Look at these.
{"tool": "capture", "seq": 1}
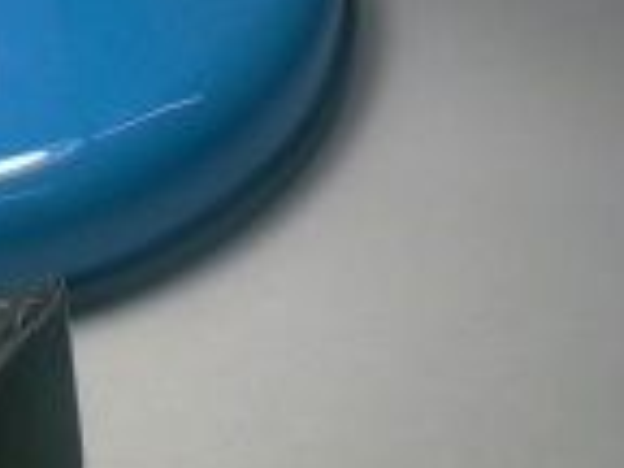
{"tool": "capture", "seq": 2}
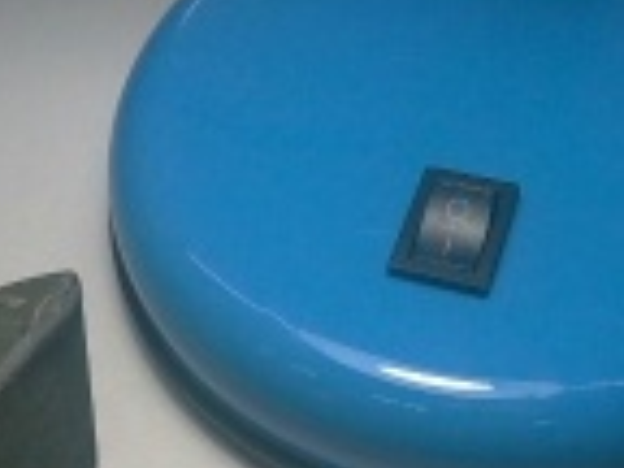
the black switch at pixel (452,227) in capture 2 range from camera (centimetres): 14.1
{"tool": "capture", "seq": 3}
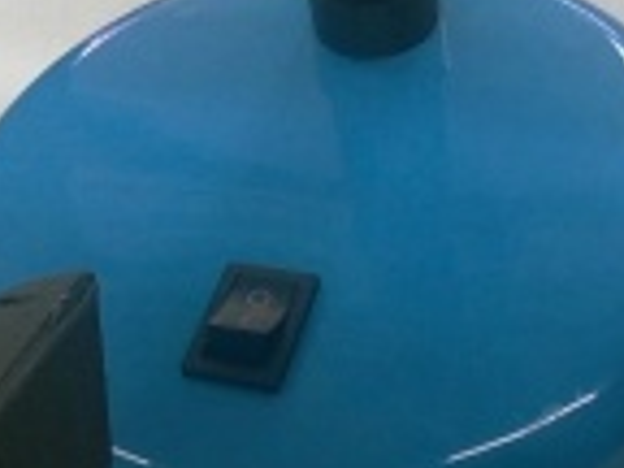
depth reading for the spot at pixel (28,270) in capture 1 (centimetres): 15.0
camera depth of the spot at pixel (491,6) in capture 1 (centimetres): 20.1
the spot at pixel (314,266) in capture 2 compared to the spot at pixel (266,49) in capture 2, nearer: spot at pixel (314,266) in capture 2
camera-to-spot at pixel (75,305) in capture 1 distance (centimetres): 15.6
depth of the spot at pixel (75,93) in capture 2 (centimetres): 20.6
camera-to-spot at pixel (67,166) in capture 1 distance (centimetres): 14.8
